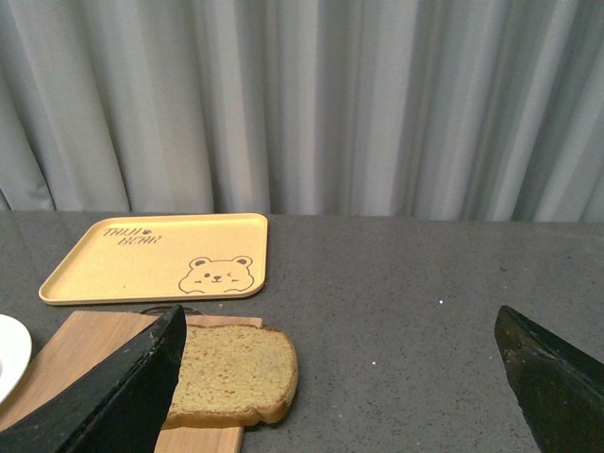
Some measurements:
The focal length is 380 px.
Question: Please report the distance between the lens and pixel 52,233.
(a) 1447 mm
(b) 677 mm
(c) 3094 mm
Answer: b

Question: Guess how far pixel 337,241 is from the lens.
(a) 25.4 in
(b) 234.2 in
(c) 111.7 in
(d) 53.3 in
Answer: a

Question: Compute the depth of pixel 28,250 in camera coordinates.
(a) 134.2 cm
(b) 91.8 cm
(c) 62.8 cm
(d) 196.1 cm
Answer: c

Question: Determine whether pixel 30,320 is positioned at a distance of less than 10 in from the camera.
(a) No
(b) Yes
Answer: a

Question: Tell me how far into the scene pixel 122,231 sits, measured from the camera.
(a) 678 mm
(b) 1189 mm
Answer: a

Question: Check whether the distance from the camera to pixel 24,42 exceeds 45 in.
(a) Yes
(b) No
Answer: b

